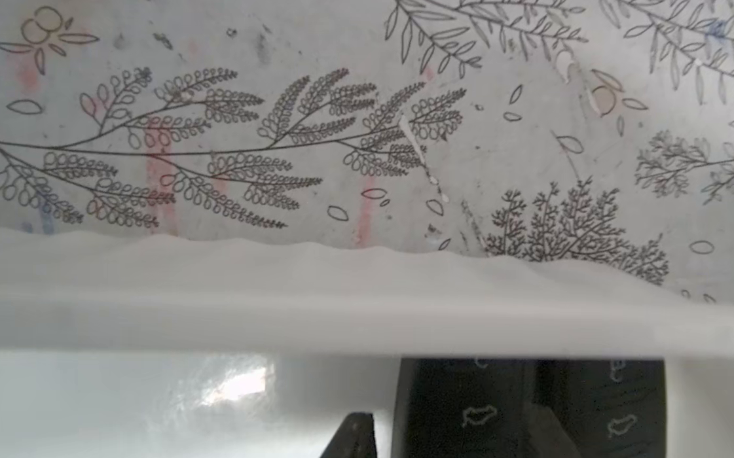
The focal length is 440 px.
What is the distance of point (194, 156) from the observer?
11.2 centimetres

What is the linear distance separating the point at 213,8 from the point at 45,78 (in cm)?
3.9

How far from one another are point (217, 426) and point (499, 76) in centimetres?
10.7

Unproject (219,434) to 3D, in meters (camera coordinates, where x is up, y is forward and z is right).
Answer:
(-0.046, 0.121, -0.034)

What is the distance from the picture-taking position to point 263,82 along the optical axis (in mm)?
108

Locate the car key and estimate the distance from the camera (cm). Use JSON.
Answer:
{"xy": [456, 457], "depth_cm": 10.3}

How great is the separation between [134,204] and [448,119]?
0.252 feet

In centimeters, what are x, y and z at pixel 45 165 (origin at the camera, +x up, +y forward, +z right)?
(1.4, 11.2, -7.1)

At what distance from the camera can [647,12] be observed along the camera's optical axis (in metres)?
0.10

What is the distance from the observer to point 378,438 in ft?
0.39

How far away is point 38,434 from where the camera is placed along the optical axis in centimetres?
12.1

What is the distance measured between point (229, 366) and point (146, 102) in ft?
0.20

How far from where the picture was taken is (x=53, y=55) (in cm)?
10.7

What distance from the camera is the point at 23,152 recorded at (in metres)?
0.11

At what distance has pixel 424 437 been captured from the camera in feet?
0.33
